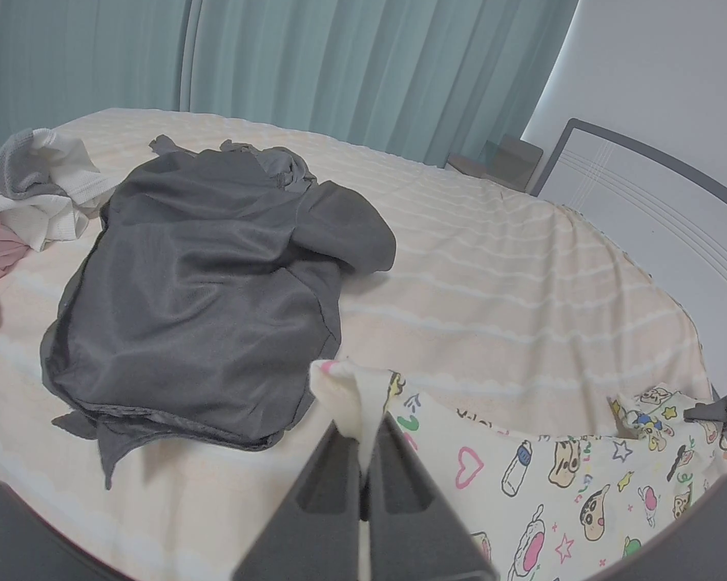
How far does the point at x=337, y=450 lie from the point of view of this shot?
Approximately 0.07 m.
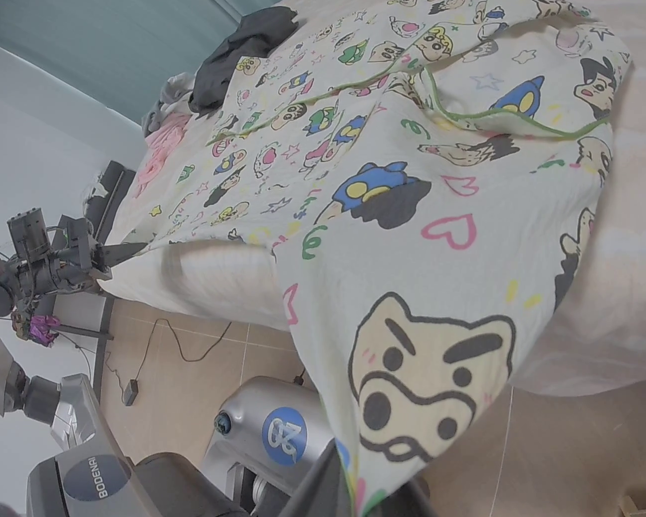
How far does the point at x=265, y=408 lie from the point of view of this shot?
Approximately 0.40 m.
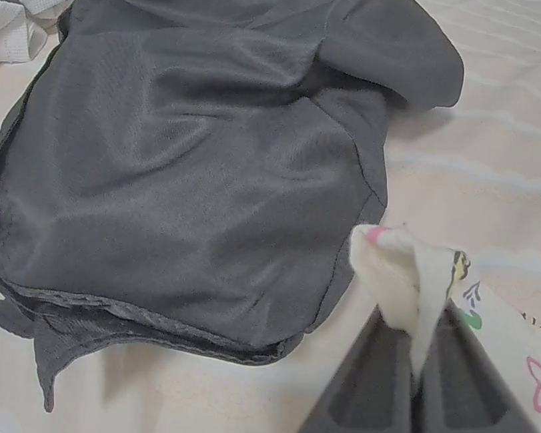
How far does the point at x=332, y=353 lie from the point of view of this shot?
Approximately 0.17 m.
